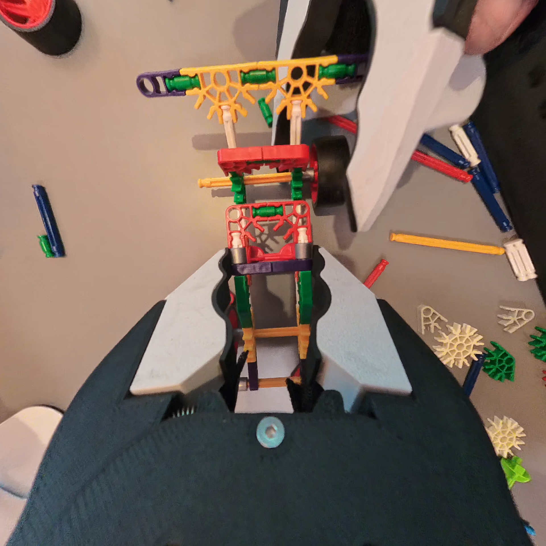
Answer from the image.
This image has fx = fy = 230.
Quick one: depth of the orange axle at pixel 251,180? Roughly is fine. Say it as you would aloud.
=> six inches
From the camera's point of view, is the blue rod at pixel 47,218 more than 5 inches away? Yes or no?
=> yes
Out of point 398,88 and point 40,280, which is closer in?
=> point 398,88
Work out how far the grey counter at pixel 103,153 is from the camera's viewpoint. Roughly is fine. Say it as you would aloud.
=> seven inches
